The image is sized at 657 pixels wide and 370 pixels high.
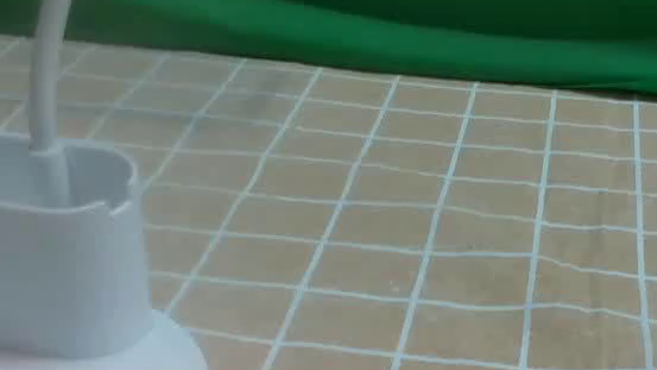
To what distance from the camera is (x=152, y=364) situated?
1.175 feet

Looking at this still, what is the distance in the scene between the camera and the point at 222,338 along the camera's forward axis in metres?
0.415

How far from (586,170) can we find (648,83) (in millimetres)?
102

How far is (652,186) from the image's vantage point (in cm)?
50.8

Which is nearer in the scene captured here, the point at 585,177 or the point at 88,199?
the point at 88,199

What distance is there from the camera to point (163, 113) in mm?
593

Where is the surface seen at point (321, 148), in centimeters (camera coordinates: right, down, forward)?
(-0.3, -1.8, 55.1)

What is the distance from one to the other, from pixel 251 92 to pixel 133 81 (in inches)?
2.68

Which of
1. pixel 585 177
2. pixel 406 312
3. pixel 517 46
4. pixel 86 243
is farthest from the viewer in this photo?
pixel 517 46

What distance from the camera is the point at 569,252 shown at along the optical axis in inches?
18.05

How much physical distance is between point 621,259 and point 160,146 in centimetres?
24.0

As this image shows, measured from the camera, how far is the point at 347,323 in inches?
16.55

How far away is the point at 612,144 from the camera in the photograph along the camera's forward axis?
54.7 cm

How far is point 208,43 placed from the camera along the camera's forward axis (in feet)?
2.148

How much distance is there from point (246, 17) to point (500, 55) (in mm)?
149

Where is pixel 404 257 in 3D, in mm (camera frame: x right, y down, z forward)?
(32, 31, 460)

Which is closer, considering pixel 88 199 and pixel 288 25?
pixel 88 199

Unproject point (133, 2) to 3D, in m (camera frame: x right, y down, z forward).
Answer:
(-0.110, -0.104, 0.653)

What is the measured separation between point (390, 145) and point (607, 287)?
0.157 metres

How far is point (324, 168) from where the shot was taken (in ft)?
1.748

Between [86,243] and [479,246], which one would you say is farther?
[479,246]

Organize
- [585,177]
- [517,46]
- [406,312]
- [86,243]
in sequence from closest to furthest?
1. [86,243]
2. [406,312]
3. [585,177]
4. [517,46]

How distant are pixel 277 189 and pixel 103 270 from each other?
17.1 centimetres
